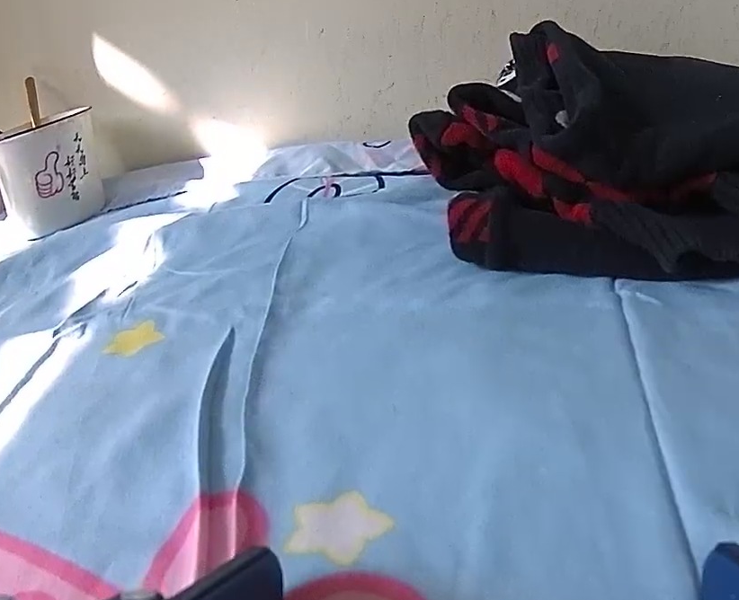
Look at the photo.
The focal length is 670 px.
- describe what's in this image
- A folded black and red garment and a white cup with a stick in it sit on a light blue, star-patterned sheet by a pale wall, with gripper tips at the bottom edge.
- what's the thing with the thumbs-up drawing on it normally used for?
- holding drinks
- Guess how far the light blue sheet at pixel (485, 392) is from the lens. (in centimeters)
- Around 20.7 cm
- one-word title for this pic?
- Bedding
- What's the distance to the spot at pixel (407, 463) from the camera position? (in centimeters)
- Around 18.3 cm
